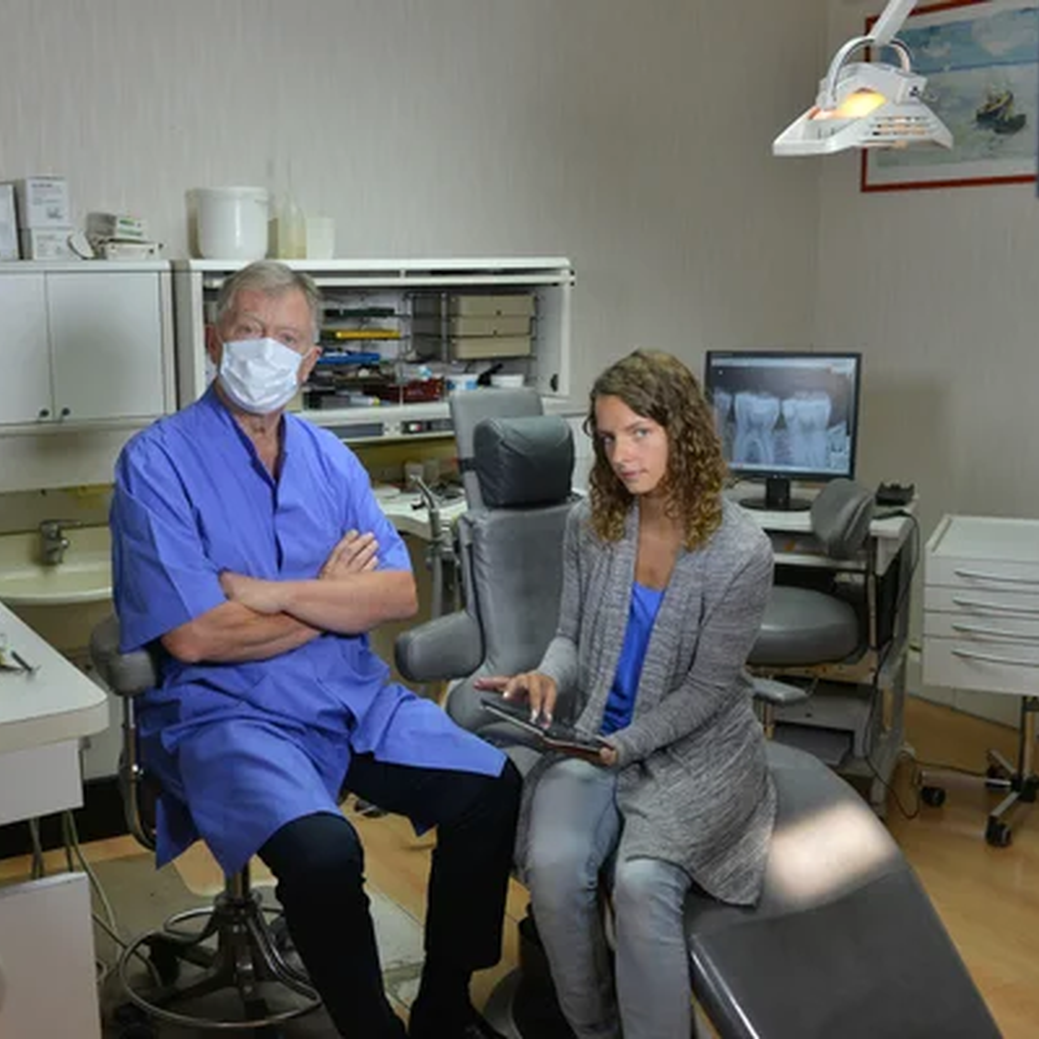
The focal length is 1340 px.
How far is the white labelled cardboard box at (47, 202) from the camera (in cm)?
318.8
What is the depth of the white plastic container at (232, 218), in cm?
341.0
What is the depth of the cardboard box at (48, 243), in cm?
319.5
